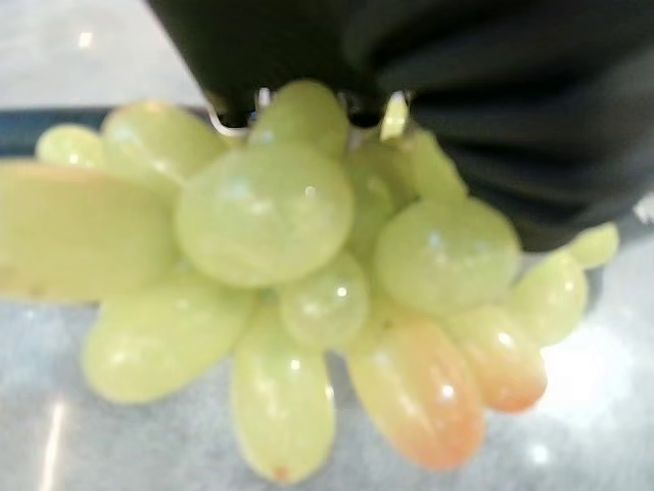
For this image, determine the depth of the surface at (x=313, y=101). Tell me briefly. 0.071 m.
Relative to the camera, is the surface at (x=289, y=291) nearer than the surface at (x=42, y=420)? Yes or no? yes
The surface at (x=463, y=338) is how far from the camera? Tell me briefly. I'd say 0.078 m.
